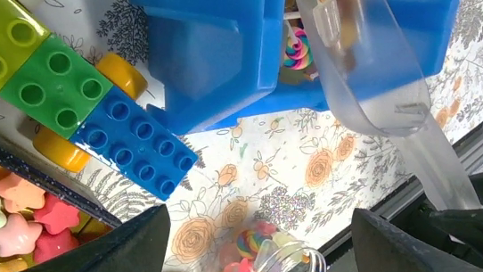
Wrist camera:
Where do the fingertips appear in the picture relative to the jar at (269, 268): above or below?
above
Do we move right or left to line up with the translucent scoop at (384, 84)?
right
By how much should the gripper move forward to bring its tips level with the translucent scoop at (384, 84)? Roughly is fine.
9 centimetres
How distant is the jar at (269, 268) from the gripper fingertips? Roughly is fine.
16 centimetres
